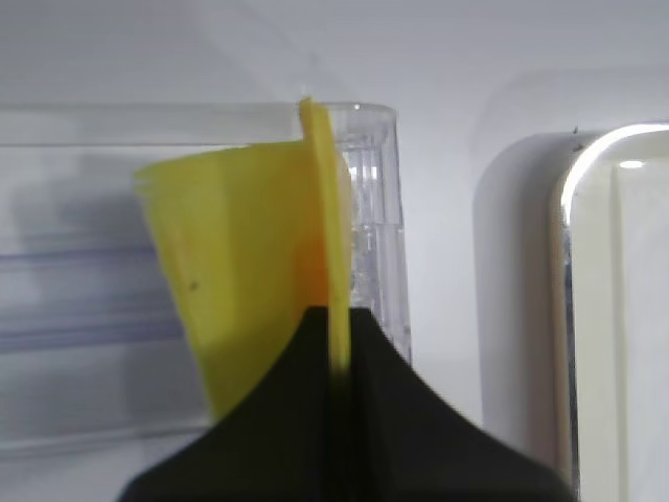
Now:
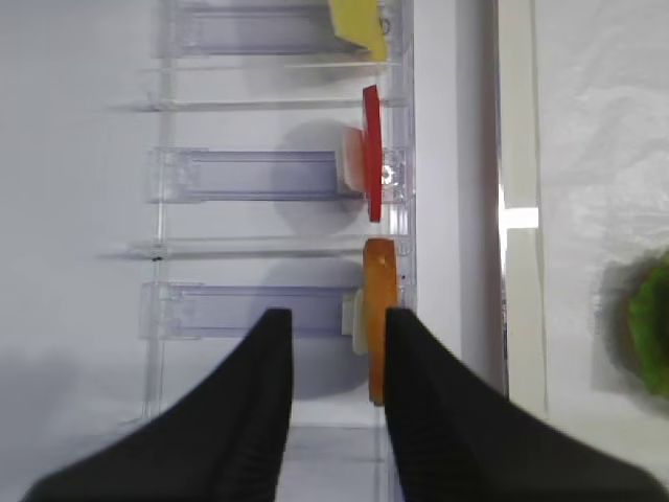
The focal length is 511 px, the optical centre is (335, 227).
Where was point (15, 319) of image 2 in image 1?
out of view
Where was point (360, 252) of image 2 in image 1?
out of view
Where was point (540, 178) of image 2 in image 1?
out of view
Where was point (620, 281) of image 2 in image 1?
out of view
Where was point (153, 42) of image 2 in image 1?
out of view
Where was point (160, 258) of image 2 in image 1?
out of view
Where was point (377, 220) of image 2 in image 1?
out of view
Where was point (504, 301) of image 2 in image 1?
out of view
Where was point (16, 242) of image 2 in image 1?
out of view
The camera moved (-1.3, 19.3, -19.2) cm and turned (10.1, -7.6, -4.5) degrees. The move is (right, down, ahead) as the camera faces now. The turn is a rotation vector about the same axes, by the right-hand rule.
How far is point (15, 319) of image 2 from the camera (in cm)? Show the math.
Match in image 1: out of view, so can't triangulate
Depth by eye ≈ 36.4 cm
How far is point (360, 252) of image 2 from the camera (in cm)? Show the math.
Match in image 1: out of view, so can't triangulate
Depth by eye ≈ 35.7 cm
